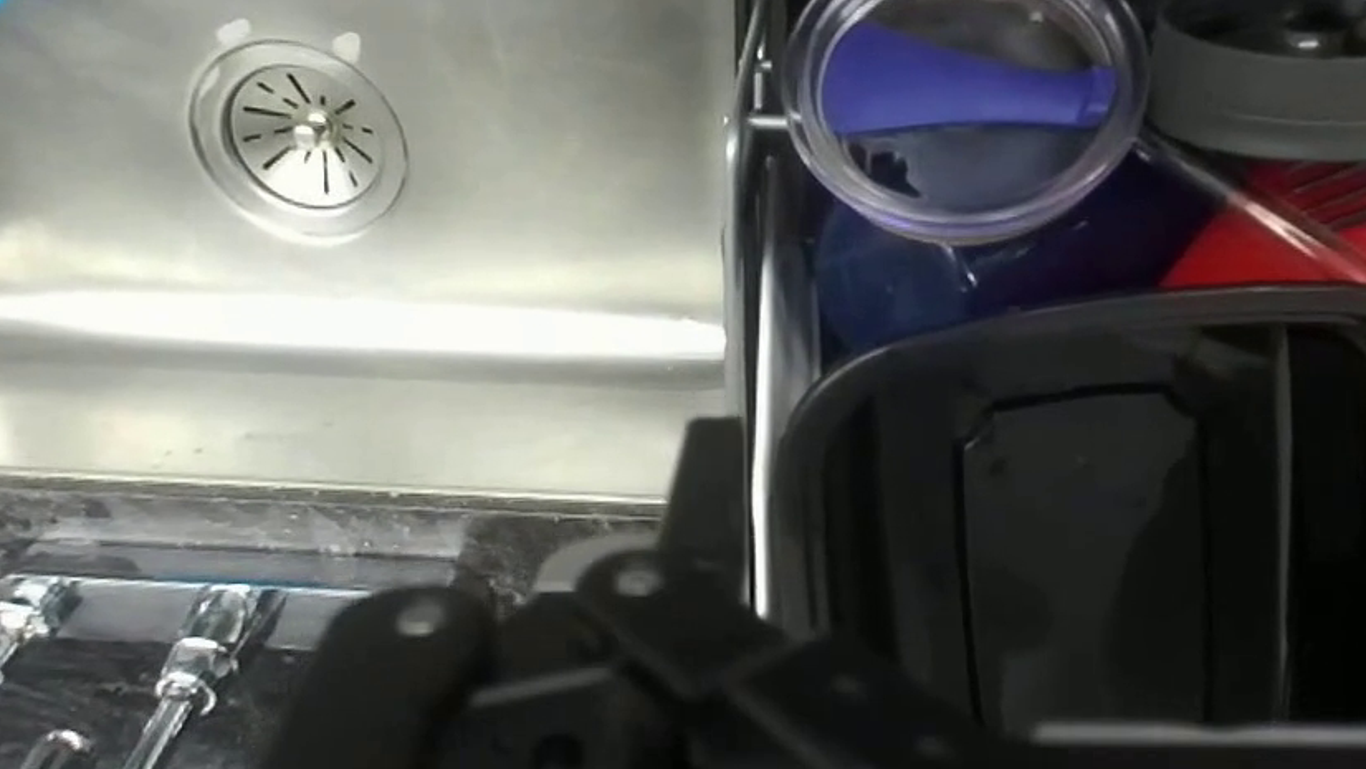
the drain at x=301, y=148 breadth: 11 cm.
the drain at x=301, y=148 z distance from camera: 67 cm.
